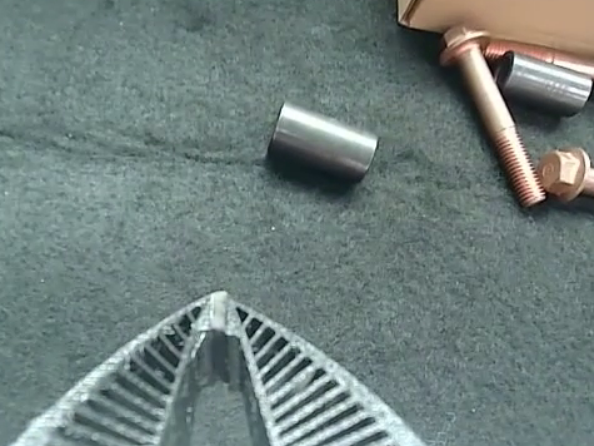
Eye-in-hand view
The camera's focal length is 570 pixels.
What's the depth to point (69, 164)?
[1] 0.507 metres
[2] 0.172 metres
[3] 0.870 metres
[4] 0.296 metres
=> [2]
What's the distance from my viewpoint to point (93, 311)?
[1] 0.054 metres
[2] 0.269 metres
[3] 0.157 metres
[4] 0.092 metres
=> [3]
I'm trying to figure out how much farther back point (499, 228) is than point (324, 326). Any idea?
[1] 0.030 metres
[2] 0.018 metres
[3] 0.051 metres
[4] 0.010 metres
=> [1]
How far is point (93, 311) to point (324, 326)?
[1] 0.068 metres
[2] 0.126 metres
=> [1]
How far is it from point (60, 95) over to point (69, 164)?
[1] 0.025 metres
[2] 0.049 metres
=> [1]
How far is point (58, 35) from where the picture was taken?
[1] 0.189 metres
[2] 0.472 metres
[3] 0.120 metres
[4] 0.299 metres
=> [1]
